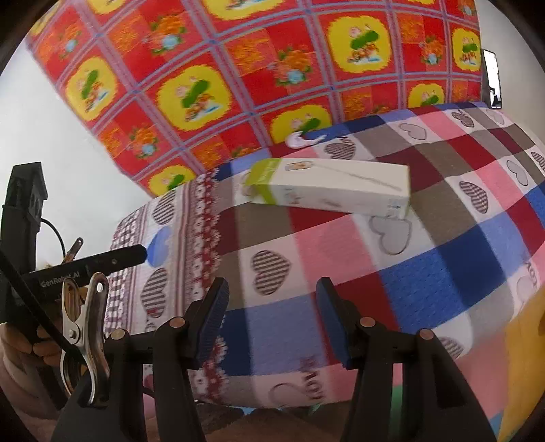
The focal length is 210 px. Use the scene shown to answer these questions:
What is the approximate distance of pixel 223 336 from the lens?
0.213 m

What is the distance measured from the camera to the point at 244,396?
0.163m

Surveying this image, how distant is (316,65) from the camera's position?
0.839ft

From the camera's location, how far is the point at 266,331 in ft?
0.660

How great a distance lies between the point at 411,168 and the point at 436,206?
0.232ft

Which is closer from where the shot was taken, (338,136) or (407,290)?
(407,290)

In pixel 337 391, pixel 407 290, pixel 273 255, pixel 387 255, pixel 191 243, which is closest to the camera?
pixel 337 391

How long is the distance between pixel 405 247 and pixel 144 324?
37.6cm

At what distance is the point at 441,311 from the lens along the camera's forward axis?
0.466ft

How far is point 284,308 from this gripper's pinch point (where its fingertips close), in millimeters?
93

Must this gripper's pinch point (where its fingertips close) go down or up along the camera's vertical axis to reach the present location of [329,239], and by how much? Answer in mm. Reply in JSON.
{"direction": "up", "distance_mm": 24}

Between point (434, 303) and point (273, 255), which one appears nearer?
point (434, 303)

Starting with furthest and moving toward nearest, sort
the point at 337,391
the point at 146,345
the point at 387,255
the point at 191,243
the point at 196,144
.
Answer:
the point at 196,144 > the point at 191,243 > the point at 387,255 > the point at 337,391 > the point at 146,345

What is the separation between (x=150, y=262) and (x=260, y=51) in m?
0.396

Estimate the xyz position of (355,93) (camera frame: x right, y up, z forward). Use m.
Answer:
(0.145, 0.241, 0.299)

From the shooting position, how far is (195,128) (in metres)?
0.324

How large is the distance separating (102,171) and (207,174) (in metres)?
0.262

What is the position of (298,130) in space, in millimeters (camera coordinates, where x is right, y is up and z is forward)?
(45, 182, 359)

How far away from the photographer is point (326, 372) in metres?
0.155

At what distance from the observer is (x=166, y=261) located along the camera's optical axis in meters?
0.313

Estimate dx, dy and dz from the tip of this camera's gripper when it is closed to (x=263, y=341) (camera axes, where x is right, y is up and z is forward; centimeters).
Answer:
(-1.1, -8.1, 6.7)

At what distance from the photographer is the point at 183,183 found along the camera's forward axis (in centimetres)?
42.1

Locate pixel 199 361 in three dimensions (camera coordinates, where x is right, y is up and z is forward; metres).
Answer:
(-0.027, -0.050, 0.063)

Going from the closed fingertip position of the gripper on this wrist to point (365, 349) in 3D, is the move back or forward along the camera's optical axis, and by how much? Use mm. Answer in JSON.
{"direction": "back", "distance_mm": 66}

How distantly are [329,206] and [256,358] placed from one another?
191 mm

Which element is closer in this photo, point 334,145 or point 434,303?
point 434,303

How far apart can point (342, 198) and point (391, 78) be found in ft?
0.925
